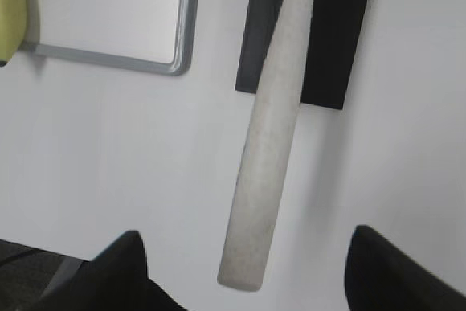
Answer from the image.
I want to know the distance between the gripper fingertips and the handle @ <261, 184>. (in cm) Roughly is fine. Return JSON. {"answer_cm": 4}
